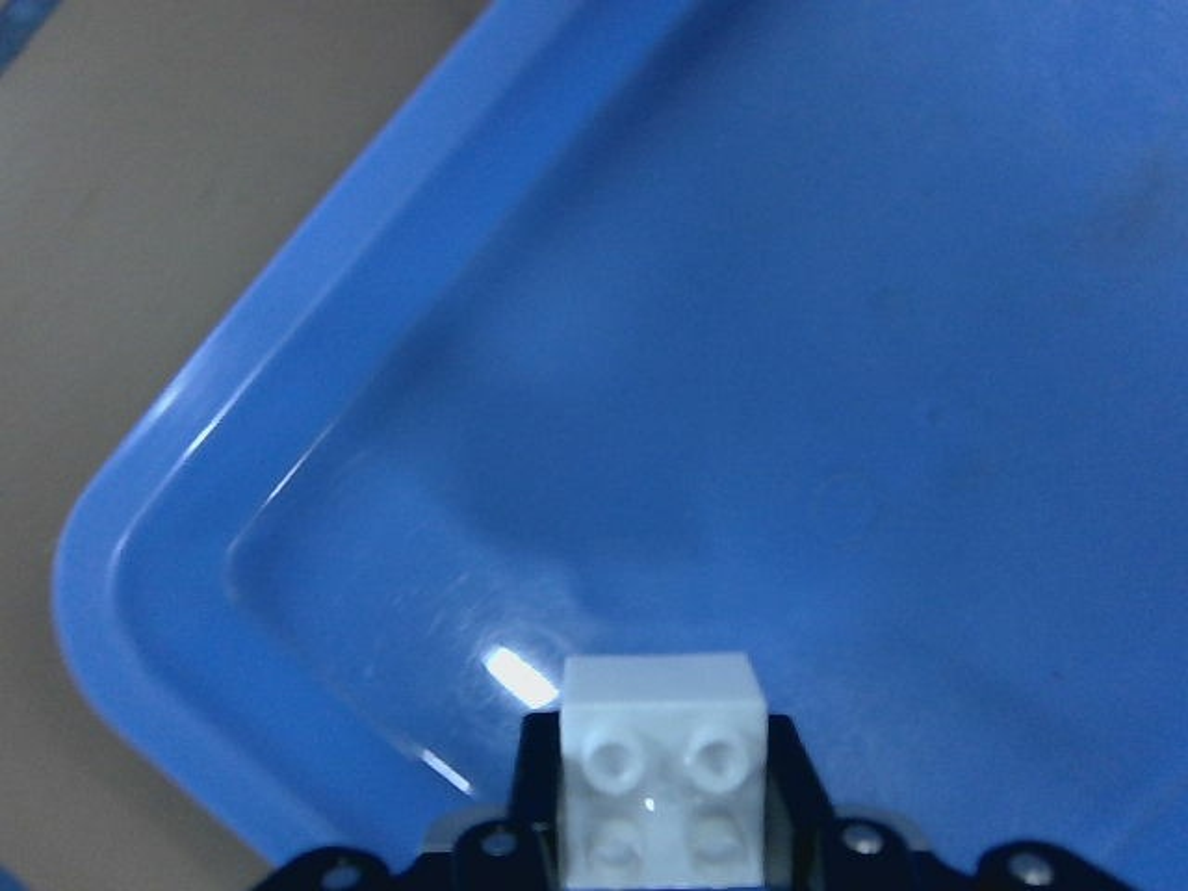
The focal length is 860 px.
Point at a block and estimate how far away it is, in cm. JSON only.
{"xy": [661, 732], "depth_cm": 13.8}
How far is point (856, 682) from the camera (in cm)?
21.3
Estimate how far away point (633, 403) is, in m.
0.207
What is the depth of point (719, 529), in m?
0.210
